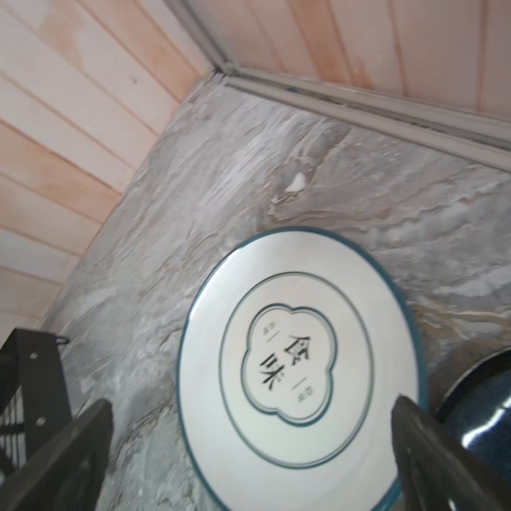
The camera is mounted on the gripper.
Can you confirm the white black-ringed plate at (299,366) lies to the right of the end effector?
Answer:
Yes.
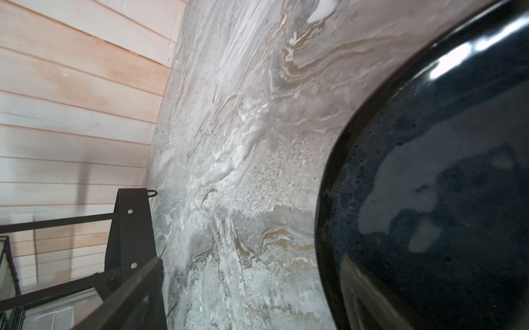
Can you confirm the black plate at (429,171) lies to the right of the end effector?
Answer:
Yes.
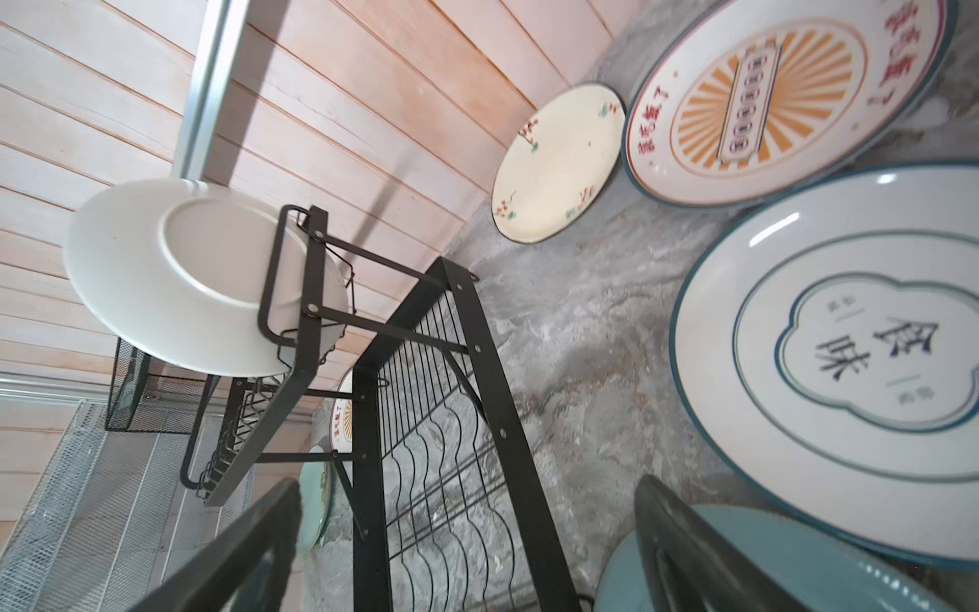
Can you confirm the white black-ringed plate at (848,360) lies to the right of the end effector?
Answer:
Yes.
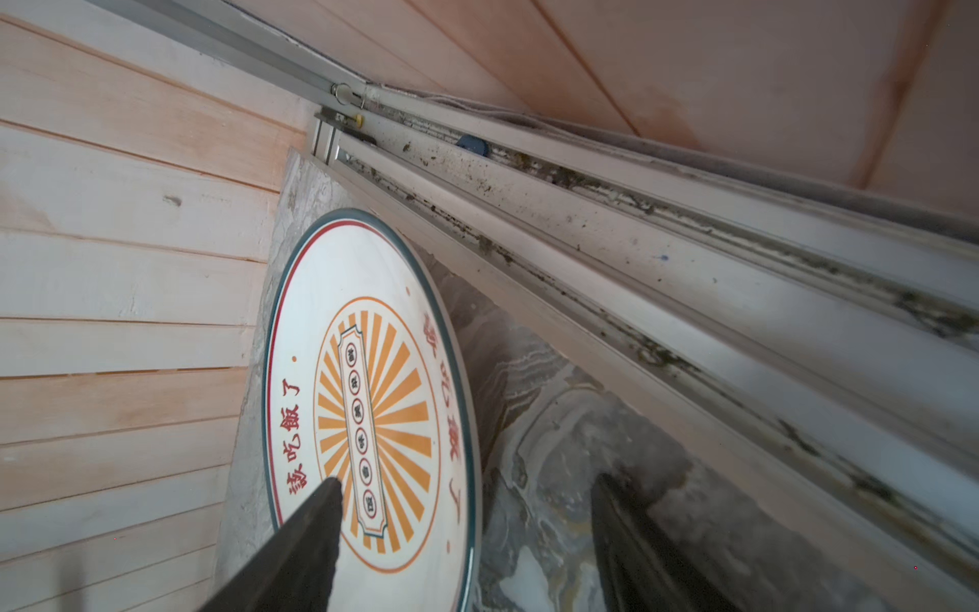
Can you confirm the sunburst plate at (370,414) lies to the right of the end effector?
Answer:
No.
